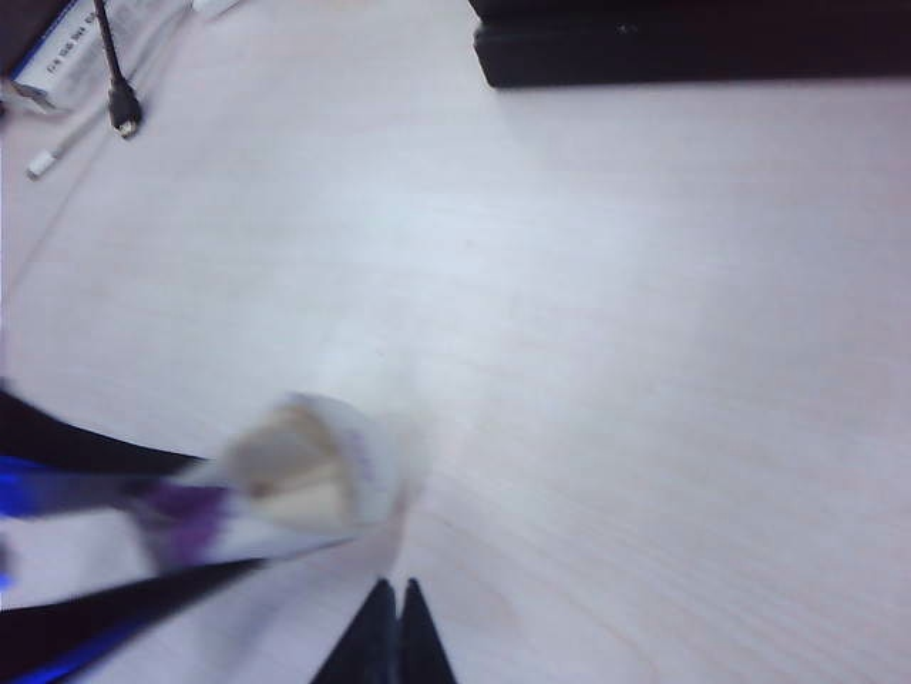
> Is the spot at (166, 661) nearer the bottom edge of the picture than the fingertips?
Yes.
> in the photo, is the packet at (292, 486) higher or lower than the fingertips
Higher.
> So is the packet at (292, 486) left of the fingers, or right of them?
Left.
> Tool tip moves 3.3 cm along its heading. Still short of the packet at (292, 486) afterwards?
Yes.
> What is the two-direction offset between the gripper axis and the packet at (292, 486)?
4.3 cm to the left, then 5.5 cm down.
